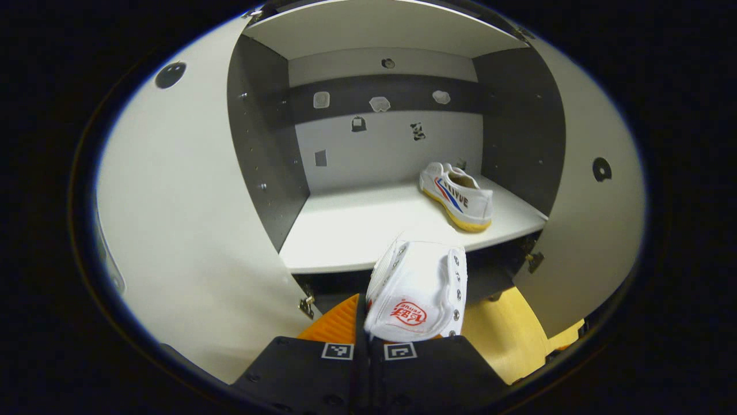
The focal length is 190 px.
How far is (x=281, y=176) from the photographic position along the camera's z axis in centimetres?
30.0

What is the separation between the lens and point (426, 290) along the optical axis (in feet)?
0.36

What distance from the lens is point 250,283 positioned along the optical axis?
0.503 feet

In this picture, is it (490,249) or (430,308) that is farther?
(490,249)

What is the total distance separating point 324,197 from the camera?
0.45 meters

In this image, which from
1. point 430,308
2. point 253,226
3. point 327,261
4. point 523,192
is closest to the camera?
point 430,308

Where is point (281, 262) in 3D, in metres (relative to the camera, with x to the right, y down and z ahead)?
(-0.123, 0.087, 0.232)

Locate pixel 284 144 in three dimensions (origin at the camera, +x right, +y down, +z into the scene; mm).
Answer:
(-162, -142, 313)

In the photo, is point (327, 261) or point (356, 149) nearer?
point (327, 261)

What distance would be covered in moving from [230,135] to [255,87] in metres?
0.12

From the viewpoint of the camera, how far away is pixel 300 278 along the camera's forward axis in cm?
28.6

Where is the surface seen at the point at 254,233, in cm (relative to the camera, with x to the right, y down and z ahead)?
(-13.2, 3.4, 18.5)

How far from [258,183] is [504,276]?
55.0cm

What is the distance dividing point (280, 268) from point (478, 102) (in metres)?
0.60

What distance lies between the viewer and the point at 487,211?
227 millimetres

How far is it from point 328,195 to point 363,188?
9.3 cm

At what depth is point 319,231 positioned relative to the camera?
31.3 cm

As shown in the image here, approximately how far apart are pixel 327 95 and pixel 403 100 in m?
0.18

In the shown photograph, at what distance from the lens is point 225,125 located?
0.13m

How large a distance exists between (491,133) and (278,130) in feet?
1.62

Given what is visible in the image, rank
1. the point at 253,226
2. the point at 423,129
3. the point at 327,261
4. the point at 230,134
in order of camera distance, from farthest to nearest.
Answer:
the point at 423,129 > the point at 327,261 > the point at 253,226 > the point at 230,134

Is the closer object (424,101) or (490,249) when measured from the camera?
(424,101)

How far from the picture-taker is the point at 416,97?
355 mm
